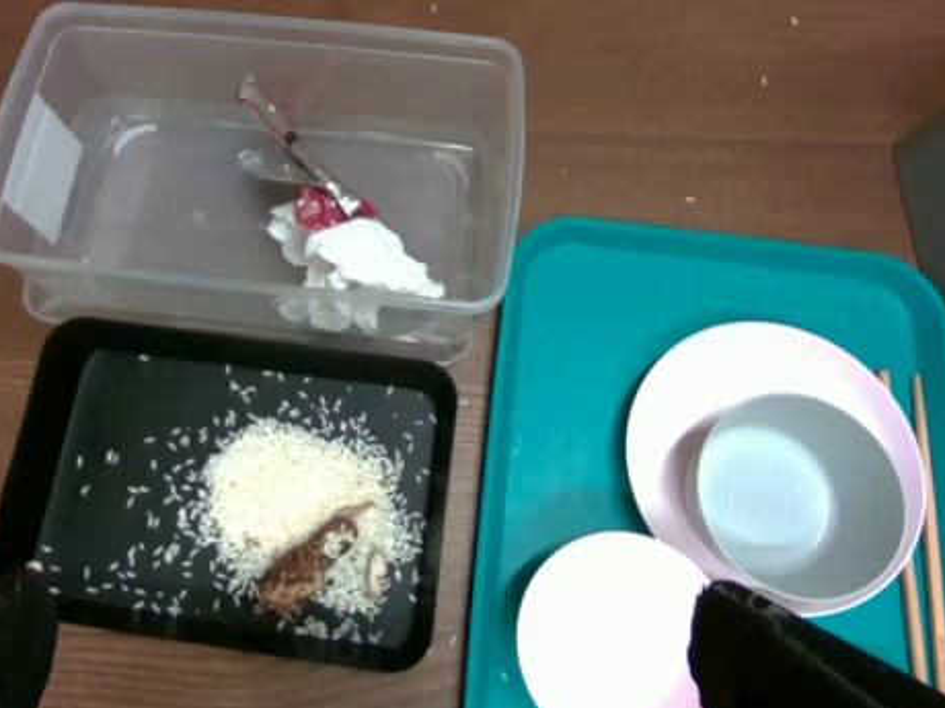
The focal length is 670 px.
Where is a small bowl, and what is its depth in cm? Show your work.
Position in the image: (800, 491)
Edges: (741, 571), (866, 431)
Span in pixels = √((866 − 741)² + (571 − 431)²) = 188 px
True span ≈ 11.1 cm
Distance from the camera = focal length × true span / span in pixels = 670 × 11.1 / 188 = 39.6 cm
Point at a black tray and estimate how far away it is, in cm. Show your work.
Position in the image: (60, 526)
Edges: (13, 461), (442, 522)
Span in pixels = √((442 − 13)² + (522 − 461)²) = 433 px
True span ≈ 26.9 cm
Distance from the camera = focal length × true span / span in pixels = 670 × 26.9 / 433 = 41.6 cm
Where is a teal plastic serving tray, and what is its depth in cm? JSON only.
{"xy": [623, 286], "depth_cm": 47.4}
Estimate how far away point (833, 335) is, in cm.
46.2
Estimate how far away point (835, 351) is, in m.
0.435
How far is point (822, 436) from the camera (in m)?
0.413
